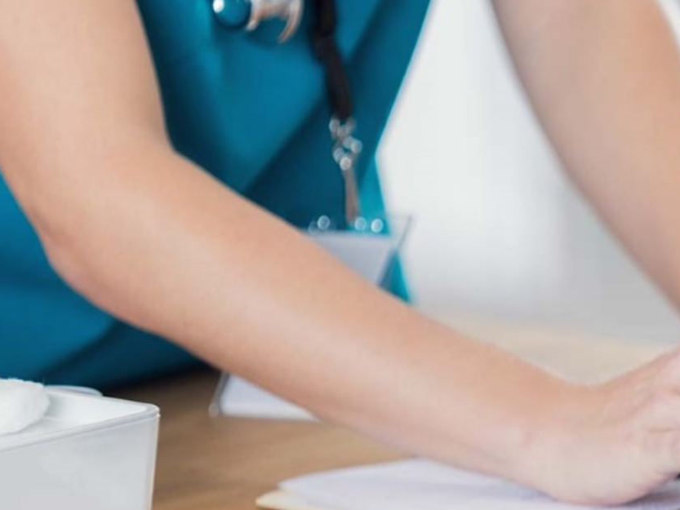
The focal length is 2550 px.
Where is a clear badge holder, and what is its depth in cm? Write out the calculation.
Pixel: (361, 259)
Opposite edges: (237, 416), (388, 218)
Size in the image = √((388 - 237)² + (416 - 218)²) = 249 px
Physical size ≈ 10.5 cm
Distance from the camera = focal length · physical size / size in the image = 2550 · 10.5 / 249 = 107.5 cm
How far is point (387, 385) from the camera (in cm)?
89.0
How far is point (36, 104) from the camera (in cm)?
89.6
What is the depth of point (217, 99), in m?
1.016
